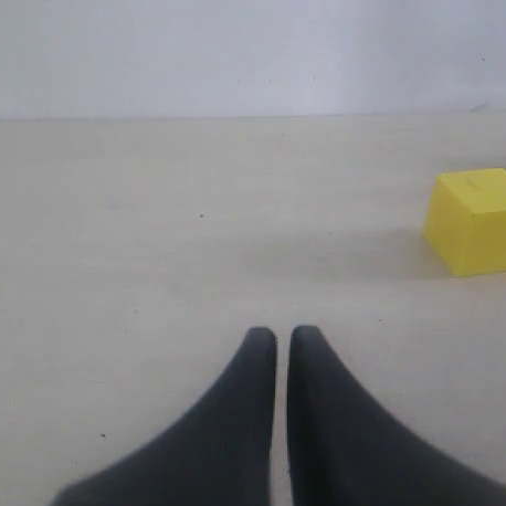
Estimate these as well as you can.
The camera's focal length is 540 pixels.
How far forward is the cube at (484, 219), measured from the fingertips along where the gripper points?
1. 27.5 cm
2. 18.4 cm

1.

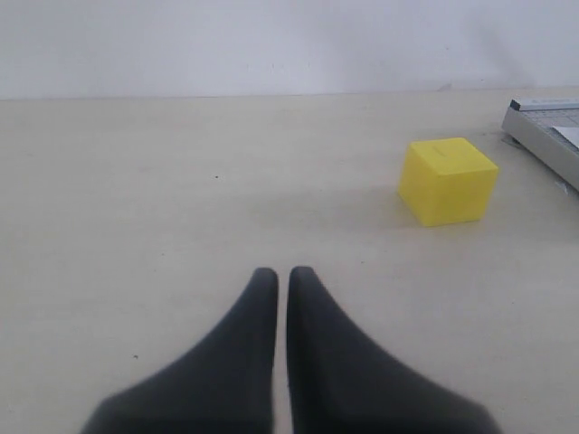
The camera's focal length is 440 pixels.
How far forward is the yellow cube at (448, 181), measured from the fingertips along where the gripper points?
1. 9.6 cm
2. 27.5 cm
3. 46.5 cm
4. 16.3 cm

2.

